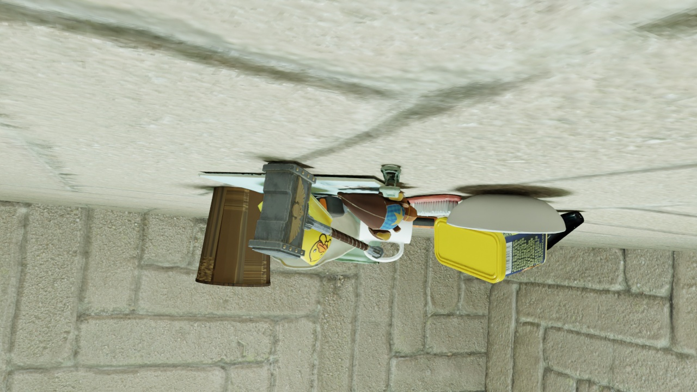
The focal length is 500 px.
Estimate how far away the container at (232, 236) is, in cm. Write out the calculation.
Edge pixels: (232, 187), (232, 286)
Actual size ~ 17.8 cm
Size in the image = 286 - 187 = 99 px
Distance = focal length * actual size / size in the image = 500 * 17.8 / 99 = 89.9 cm
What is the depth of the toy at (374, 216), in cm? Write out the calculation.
Edge pixels: (347, 208), (415, 209)
Actual size ~ 9.3 cm
Size in the image = sqrt((415 - 347)**2 + (209 - 208)**2) = 68 px
Distance = focal length * actual size / size in the image = 500 * 9.3 / 68 = 68.4 cm
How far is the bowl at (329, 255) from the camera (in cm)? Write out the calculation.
Edge pixels: (288, 268), (358, 221)
Actual size ~ 16.1 cm
Size in the image = sqrt((358 - 288)**2 + (268 - 221)**2) = 84 px
Distance = focal length * actual size / size in the image = 500 * 16.1 / 84 = 95.8 cm
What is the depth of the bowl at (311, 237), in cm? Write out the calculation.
Edge pixels: (262, 202), (315, 265)
Actual size ~ 11.8 cm
Size in the image = sqrt((315 - 262)**2 + (265 - 202)**2) = 82 px
Distance = focal length * actual size / size in the image = 500 * 11.8 / 82 = 72.0 cm
